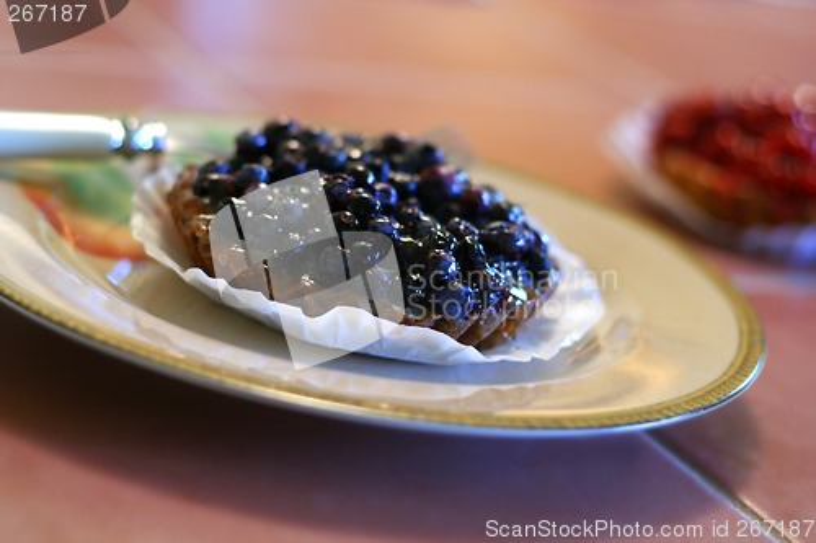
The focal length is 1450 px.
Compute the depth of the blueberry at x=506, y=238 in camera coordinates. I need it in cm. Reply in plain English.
From the viewpoint of this photo, the blueberry at x=506, y=238 is 33.0 centimetres away.
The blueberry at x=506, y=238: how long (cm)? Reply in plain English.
Measured along its longest side, the blueberry at x=506, y=238 is about 1.2 centimetres.
